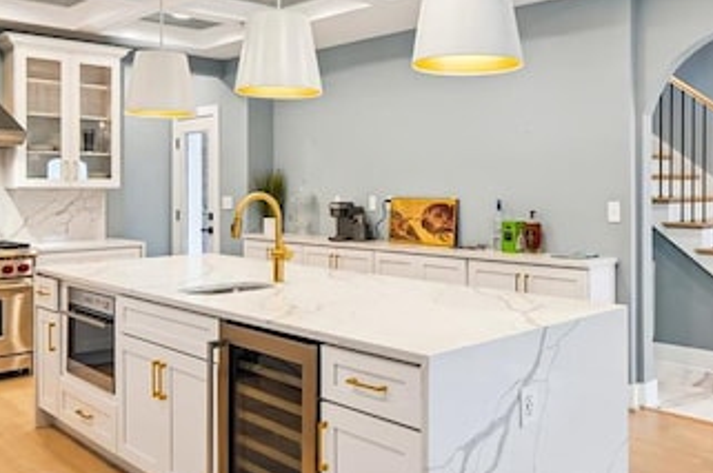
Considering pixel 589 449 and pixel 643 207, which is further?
pixel 643 207

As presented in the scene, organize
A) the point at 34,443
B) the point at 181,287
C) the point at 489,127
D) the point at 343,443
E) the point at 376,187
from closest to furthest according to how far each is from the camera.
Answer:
1. the point at 343,443
2. the point at 181,287
3. the point at 34,443
4. the point at 489,127
5. the point at 376,187

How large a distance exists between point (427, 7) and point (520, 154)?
288 cm

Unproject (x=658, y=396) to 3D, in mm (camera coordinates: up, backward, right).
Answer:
(-1033, -4710, 1952)

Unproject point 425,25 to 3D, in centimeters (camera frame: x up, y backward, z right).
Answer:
(68, -243, 23)

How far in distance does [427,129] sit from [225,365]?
3522mm

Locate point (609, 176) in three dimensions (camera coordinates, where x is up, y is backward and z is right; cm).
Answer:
(38, -461, 159)

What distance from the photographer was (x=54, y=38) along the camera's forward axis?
632 centimetres

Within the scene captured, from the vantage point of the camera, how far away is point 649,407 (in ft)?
14.9

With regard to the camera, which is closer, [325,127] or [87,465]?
[87,465]

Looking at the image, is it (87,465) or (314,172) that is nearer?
(87,465)

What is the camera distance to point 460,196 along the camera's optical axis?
5.66 m

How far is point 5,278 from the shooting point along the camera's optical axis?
18.4 feet

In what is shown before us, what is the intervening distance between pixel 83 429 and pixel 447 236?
9.35 ft

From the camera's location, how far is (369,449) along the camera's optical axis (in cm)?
218

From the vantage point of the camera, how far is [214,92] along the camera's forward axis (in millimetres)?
7428

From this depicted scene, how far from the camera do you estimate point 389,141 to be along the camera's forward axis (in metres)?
6.25

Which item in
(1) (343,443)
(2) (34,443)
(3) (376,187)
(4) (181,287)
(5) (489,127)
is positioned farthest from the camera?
(3) (376,187)

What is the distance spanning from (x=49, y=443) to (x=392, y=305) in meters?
2.37

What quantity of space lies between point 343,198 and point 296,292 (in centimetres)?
352

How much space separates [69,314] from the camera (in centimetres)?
406

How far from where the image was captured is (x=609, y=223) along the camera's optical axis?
4629 mm

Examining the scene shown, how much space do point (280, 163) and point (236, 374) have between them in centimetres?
480
